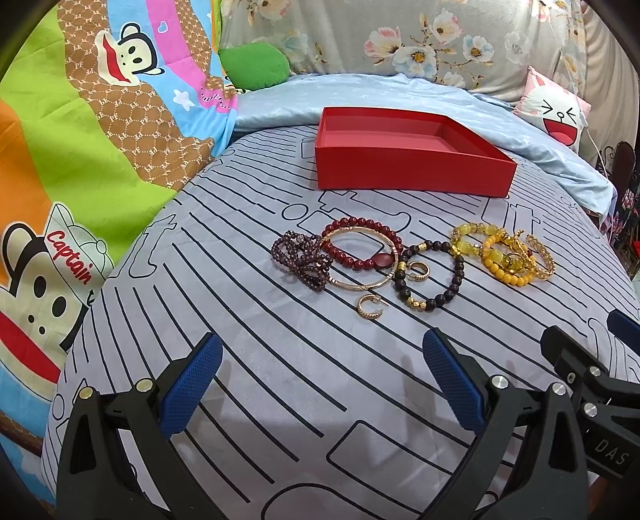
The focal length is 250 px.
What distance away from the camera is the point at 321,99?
1.659 ft

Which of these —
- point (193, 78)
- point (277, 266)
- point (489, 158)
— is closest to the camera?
point (277, 266)

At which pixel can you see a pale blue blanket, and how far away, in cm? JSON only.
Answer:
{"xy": [400, 96], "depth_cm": 56.8}

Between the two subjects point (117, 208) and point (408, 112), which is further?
point (408, 112)

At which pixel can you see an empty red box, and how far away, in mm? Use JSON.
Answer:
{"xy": [412, 170], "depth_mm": 232}

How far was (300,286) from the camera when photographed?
0.172 metres

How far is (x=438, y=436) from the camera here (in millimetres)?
92

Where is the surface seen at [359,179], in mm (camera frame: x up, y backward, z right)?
(84, -245, 40)

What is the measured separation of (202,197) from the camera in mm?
267

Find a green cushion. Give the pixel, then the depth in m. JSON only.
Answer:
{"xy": [254, 66], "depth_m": 0.766}

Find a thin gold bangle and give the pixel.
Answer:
[359,287]

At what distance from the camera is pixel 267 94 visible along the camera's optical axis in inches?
25.54

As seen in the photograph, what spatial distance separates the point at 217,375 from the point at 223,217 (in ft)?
0.528

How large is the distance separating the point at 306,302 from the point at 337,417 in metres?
0.077

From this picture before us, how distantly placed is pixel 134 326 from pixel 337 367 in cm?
15.4

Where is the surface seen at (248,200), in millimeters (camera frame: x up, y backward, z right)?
(65, -254, -78)

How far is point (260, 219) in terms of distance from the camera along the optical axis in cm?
22.9

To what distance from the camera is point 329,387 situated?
0.395 ft

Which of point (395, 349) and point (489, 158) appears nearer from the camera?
point (395, 349)

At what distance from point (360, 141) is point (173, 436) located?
0.430 m

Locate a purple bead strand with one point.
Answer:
(298, 260)

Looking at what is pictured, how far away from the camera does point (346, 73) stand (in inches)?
36.91

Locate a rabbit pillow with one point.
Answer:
(556, 108)
